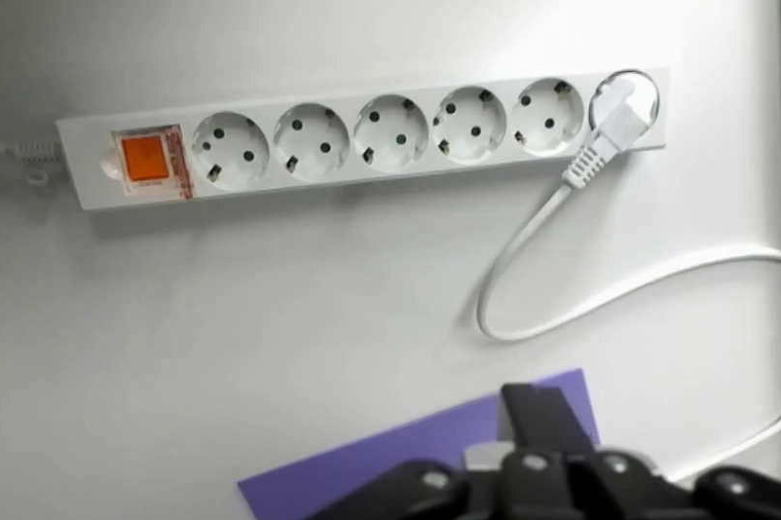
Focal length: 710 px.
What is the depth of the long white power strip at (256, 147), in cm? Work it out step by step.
Physical span ≈ 28.3 cm
Edges: (67, 165), (590, 117)
Span in the image = √((590 − 67)² + (165 − 117)²) = 525 px
Depth = focal length × physical span ÷ span in the image = 710 × 28.3 ÷ 525 = 38.3 cm
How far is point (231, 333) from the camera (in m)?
0.468
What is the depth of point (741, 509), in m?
0.115
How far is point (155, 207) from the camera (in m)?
0.427
